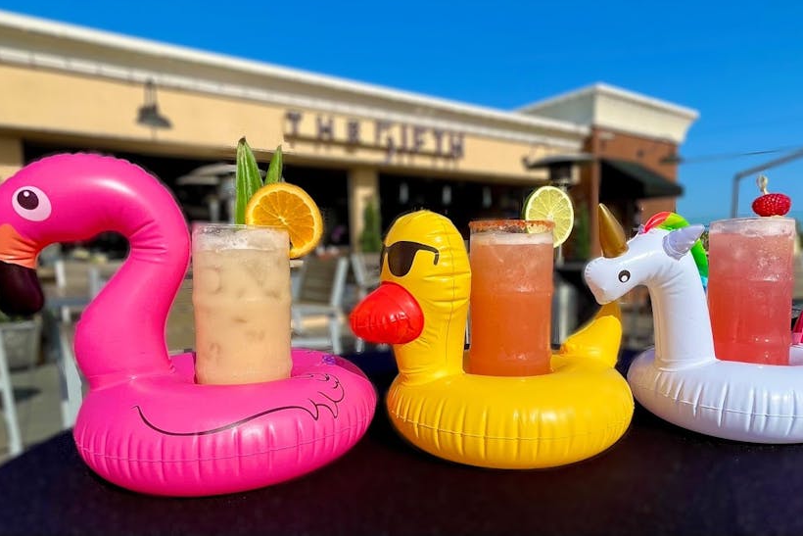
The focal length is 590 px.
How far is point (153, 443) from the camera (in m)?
0.418
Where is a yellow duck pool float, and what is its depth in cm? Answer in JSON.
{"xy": [473, 399], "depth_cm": 46.9}
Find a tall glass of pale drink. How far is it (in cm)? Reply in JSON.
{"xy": [240, 304], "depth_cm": 47.0}
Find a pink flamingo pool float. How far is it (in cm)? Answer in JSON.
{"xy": [135, 357], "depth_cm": 49.1}
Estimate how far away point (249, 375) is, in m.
0.480
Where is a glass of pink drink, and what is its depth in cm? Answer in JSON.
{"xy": [511, 296], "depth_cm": 53.2}
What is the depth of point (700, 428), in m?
0.518
